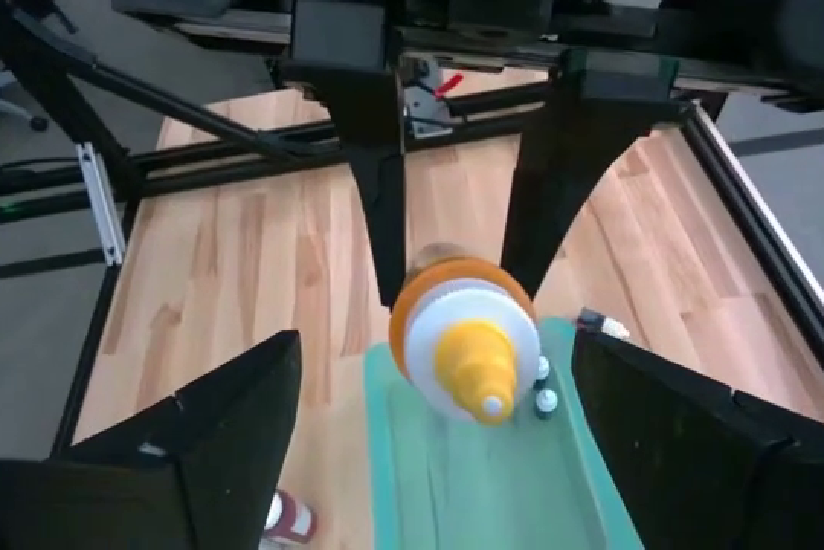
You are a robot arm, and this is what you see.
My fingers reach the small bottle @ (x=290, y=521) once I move 96 mm to the left, 258 mm down and 193 mm forward.
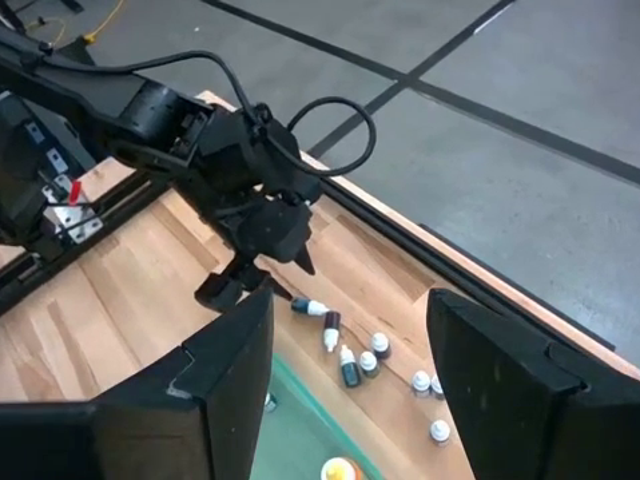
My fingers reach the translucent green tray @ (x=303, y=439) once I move 26 mm to the left, 314 mm down and 267 mm forward.
